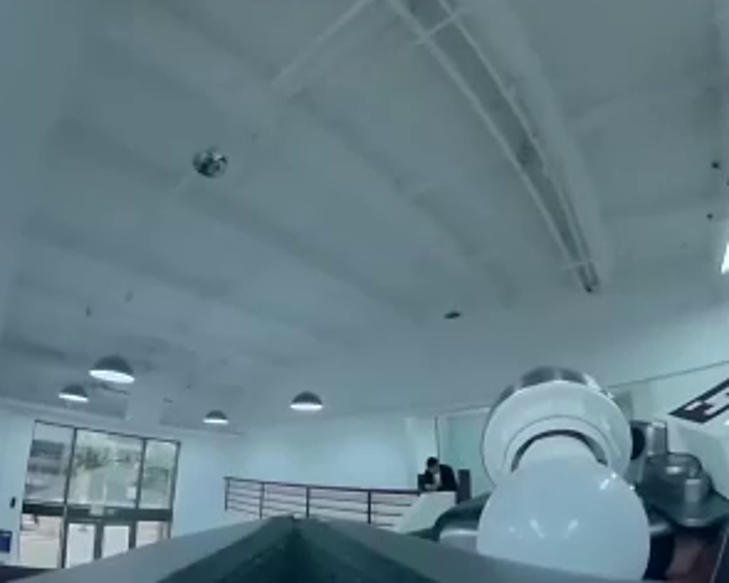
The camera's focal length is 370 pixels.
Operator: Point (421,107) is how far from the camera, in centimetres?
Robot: Roughly 258.8 centimetres.
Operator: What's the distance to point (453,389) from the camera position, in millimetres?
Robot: That's 5308 millimetres.
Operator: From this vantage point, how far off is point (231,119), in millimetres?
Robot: Looks like 2563 millimetres.
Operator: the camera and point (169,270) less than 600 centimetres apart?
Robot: yep
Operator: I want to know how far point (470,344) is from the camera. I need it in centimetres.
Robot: About 543.2 centimetres from the camera.
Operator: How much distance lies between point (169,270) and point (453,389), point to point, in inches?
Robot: Around 165.6 inches, point to point.
